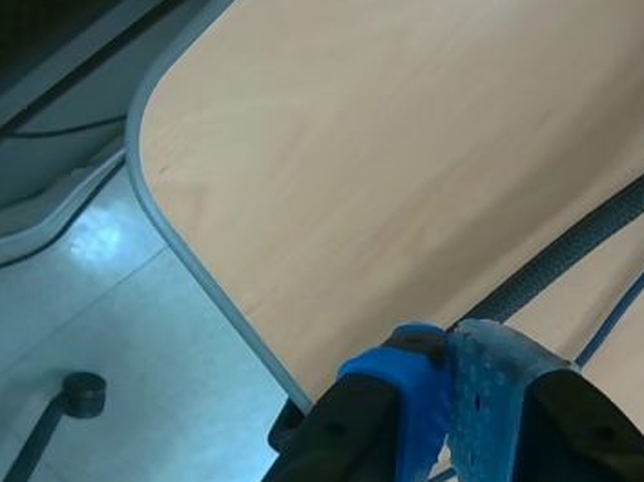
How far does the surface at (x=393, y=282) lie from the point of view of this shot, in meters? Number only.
0.340

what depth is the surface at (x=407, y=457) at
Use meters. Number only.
0.107

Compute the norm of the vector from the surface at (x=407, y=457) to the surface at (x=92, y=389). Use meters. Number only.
1.059

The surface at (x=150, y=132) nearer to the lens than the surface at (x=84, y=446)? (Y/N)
Y

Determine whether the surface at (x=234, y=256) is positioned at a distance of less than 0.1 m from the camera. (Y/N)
N

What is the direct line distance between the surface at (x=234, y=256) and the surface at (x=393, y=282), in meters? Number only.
0.075

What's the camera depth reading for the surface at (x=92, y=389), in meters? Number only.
1.086

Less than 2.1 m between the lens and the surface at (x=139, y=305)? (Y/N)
Y

